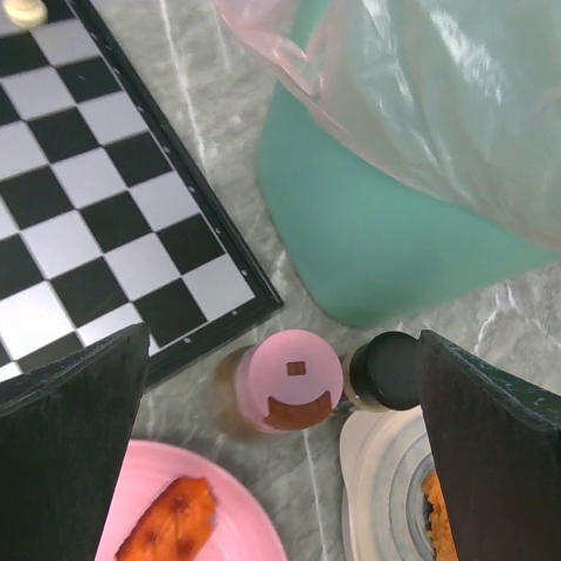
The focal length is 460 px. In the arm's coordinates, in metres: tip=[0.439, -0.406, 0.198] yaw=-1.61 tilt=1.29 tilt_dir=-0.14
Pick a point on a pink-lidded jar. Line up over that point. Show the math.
Pink-lidded jar: at (278, 386)
Where the gripper would land: (231, 382)
Error right in the image ≈ 0.019 m
Error up in the image ≈ -0.003 m
Image right, in the arm's axes = (cos(yaw), sin(yaw)) = (cos(-1.61), sin(-1.61)) = (-0.039, -0.999)
Image up, in the arm's axes = (-sin(yaw), cos(yaw)) = (0.999, -0.039)
Move = error right × image right + error up × image up = 0.019 × (-0.039, -0.999) + (-0.003) × (0.999, -0.039) = (-0.004, -0.019) m
New position = tip + move = (0.439, -0.406) + (-0.004, -0.019) = (0.435, -0.425) m
Length of the move = √((-0.004)² + (-0.019)²) = 0.019 m
Lined up before moving (within 0.02 m)? 0.019 < 0.02, so yes
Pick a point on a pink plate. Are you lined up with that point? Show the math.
Pink plate: at (244, 537)
Where the gripper would land: (231, 382)
Error right in the image ≈ 0.028 m
Error up in the image ≈ -0.076 m
Image right, in the arm's axes = (cos(yaw), sin(yaw)) = (cos(-1.61), sin(-1.61)) = (-0.039, -0.999)
Image up, in the arm's axes = (-sin(yaw), cos(yaw)) = (0.999, -0.039)
Move = error right × image right + error up × image up = 0.028 × (-0.039, -0.999) + (-0.076) × (0.999, -0.039) = (-0.077, -0.025) m
New position = tip + move = (0.439, -0.406) + (-0.077, -0.025) = (0.362, -0.431) m
Length of the move = √((-0.077)² + (-0.025)²) = 0.081 m
Lined up (within 0.02 m)? 0.081 ≥ 0.02, so no
